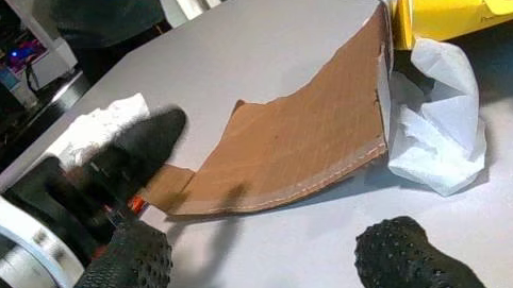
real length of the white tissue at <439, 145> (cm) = 6.3
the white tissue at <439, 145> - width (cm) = 4.1
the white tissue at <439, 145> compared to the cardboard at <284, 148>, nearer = white tissue
